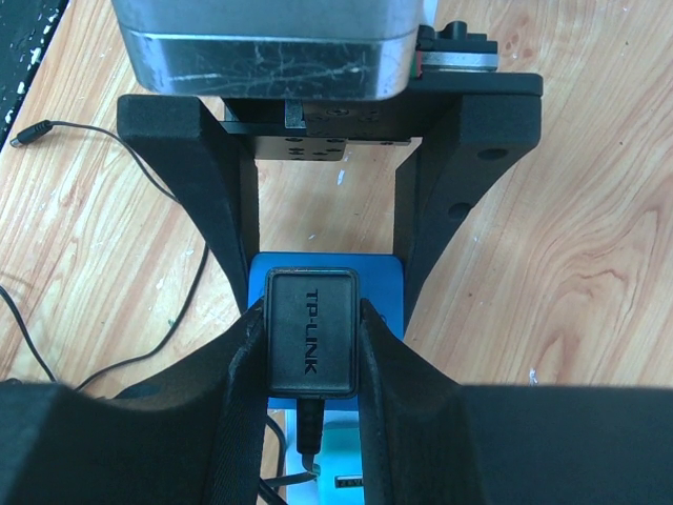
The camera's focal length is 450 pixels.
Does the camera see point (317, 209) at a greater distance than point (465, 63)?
yes
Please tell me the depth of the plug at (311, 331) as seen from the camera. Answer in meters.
approx. 0.121 m
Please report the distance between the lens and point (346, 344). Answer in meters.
approx. 0.120 m
